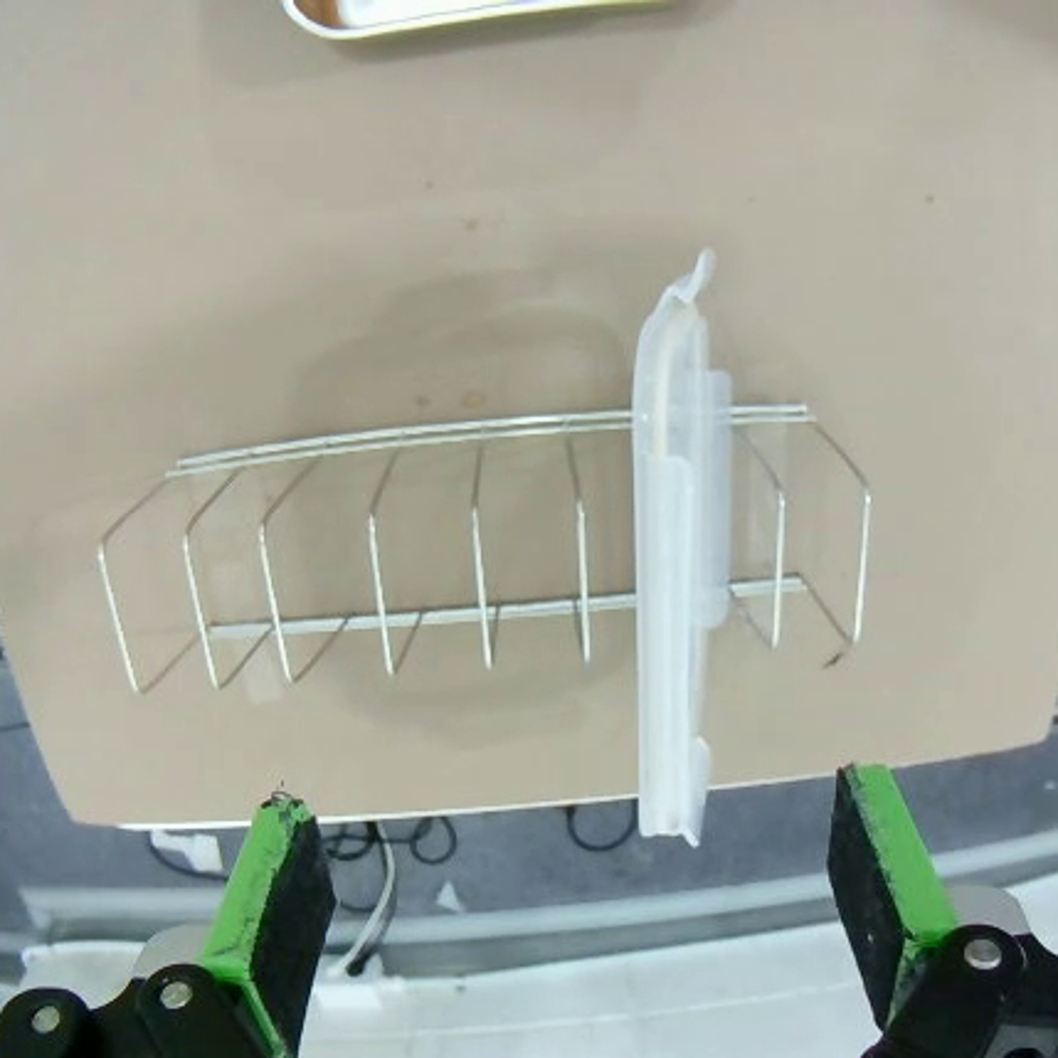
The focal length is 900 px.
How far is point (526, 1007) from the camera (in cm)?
155.3
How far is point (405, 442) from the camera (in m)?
0.40
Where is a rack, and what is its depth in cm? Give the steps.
Location: (760, 598)
Edge pixels: (360, 431), (373, 631)
Size in pixels = √((373 - 360)² + (631 - 431)²) = 200 px
Real size ≈ 9.8 cm
Depth = focal length · real size / size in pixels = 900 · 9.8 / 200 = 44.1 cm
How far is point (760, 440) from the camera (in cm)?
40.9
